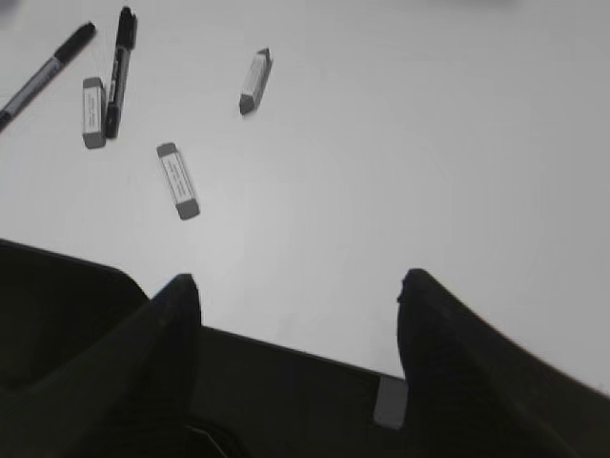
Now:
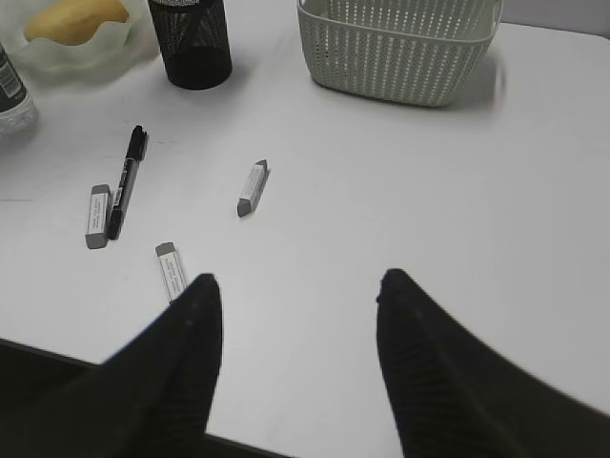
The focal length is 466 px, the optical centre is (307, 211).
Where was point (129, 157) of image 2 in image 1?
[119, 46]
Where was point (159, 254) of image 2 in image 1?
[161, 155]
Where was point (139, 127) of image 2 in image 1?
[127, 9]
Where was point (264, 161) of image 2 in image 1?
[266, 50]
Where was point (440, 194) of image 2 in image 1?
[457, 87]
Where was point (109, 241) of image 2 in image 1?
[107, 140]
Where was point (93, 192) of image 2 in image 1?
[85, 86]
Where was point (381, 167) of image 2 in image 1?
[394, 56]
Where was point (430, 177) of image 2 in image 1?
[447, 68]
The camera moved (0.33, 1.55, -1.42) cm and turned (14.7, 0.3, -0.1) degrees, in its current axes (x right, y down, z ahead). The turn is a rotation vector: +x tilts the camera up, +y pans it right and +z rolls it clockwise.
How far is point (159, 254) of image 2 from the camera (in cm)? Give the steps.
In image 1: (161, 155)
Lens distortion: small
With the camera's turn undone = (161, 155) rotated by (-14.7, -0.3, 0.1) degrees = (158, 275)
Parallax in y = 275 - 254 = 21 px
Pixels from centre = 275 - 211 = 64 px
Depth = (focal length · move down - pixels from centre · move ahead) / parallax = (466 · 1.55 - 64 · (-1.42)) / 21 = (722.3 - (-90.88)) / 21 = 813.18 / 21 = 38.7 cm
